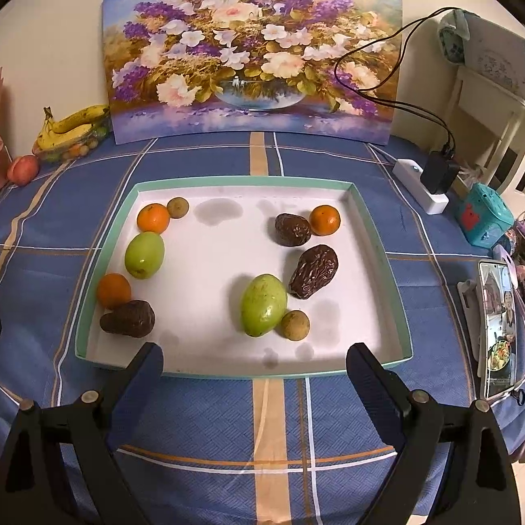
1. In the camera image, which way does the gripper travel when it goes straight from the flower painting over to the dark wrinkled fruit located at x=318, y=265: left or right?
right
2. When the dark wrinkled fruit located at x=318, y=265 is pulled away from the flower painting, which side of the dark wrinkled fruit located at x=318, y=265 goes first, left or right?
right
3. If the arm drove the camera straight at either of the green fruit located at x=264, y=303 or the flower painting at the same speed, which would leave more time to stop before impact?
the flower painting
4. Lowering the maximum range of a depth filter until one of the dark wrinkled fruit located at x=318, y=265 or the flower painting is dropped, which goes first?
the flower painting
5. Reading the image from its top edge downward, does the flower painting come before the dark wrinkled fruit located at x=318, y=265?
yes
